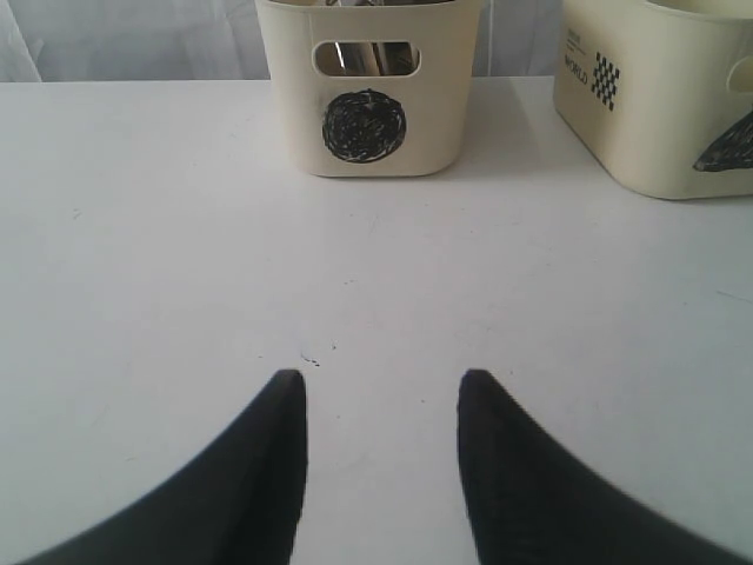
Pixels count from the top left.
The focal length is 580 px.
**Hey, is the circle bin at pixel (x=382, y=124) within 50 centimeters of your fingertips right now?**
Yes

